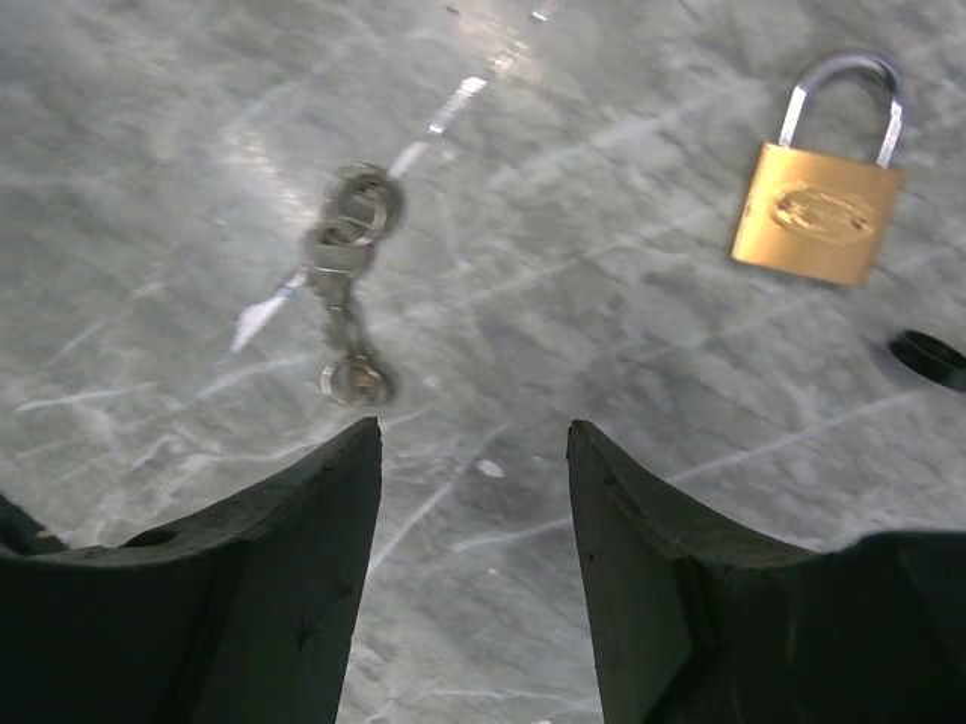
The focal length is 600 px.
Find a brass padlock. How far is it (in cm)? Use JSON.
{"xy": [817, 210], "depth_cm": 15.4}
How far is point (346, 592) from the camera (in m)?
0.11
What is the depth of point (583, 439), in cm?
12.8
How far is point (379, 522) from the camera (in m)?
0.20
